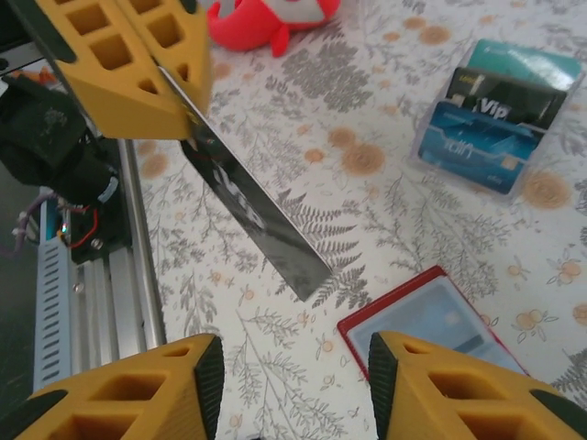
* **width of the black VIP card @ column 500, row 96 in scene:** 36 mm
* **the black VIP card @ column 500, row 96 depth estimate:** 329 mm
